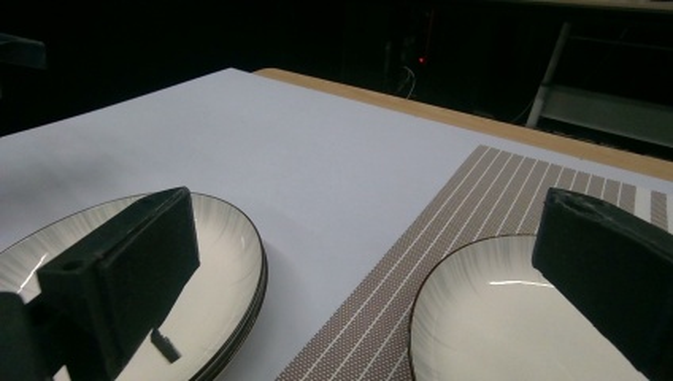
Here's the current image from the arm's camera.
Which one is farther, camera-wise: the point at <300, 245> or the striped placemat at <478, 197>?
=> the striped placemat at <478, 197>
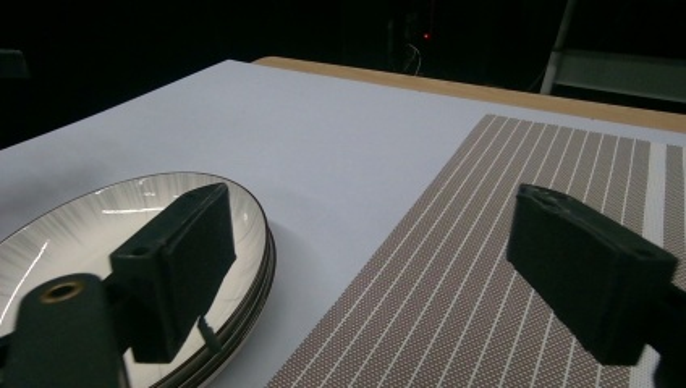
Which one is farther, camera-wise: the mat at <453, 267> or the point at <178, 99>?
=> the point at <178, 99>
